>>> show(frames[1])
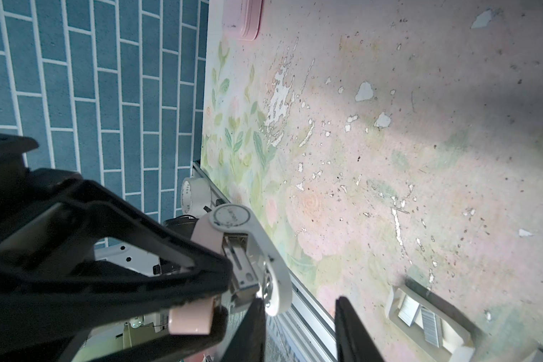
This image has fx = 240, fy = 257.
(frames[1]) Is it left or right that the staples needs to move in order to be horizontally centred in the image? left
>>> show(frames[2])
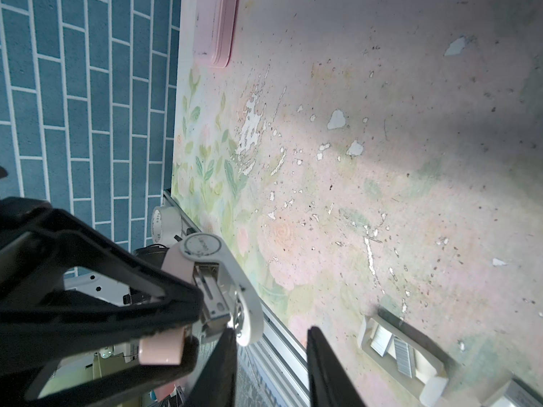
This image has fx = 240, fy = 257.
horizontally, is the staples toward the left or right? right
